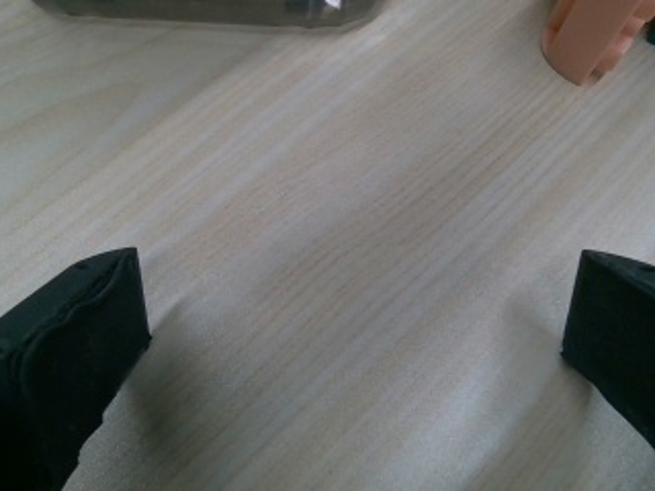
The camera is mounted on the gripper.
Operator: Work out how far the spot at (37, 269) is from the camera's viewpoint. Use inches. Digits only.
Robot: 4.2
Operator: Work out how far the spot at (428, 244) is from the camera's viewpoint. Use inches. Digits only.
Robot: 4.4
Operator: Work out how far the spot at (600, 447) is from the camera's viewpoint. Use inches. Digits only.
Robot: 3.6
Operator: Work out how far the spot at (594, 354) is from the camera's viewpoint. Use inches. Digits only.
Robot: 3.2
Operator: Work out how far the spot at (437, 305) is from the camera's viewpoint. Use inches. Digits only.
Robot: 4.1
